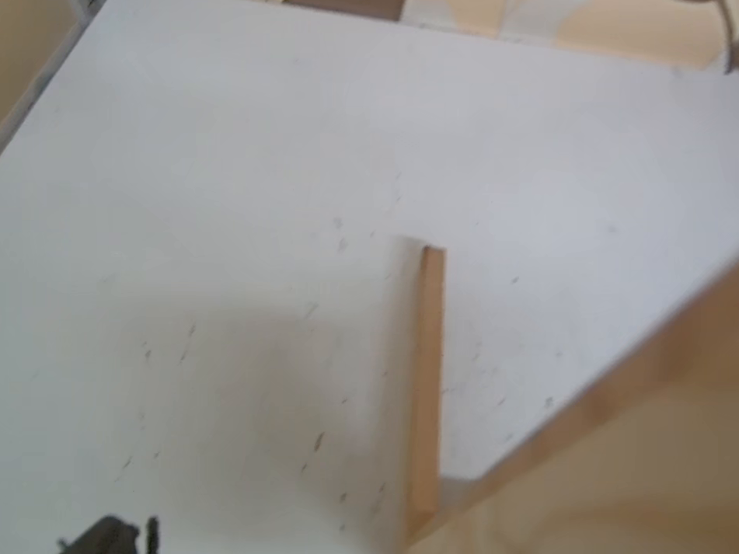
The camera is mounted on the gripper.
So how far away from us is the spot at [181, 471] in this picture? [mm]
It's 225 mm away.
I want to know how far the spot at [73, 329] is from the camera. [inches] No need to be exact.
Estimated at 10 in.
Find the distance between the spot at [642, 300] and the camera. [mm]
278 mm, roughly.
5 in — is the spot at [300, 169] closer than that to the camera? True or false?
false
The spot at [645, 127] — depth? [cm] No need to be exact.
About 35 cm.
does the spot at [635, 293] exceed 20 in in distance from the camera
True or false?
false
